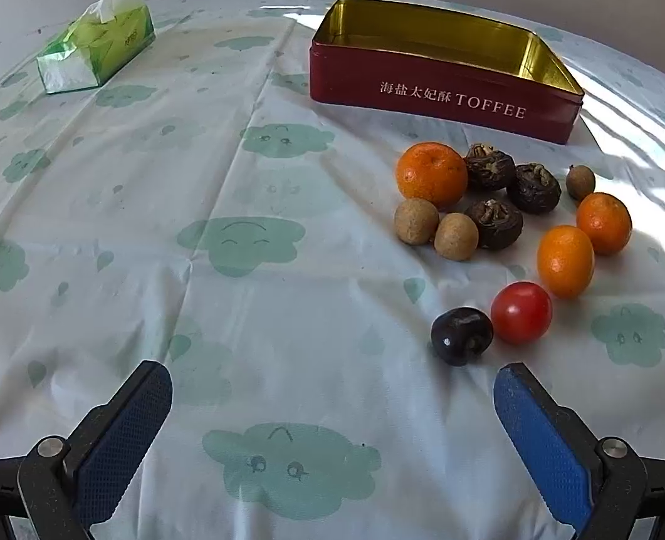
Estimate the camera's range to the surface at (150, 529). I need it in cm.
It's roughly 11.8 cm from the lens.
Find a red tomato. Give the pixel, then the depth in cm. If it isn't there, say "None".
(520, 312), 15.9 cm
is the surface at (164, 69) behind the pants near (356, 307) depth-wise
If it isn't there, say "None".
None
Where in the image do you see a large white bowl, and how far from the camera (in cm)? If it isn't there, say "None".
None
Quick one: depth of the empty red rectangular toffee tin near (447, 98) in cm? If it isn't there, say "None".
27.3 cm, roughly.
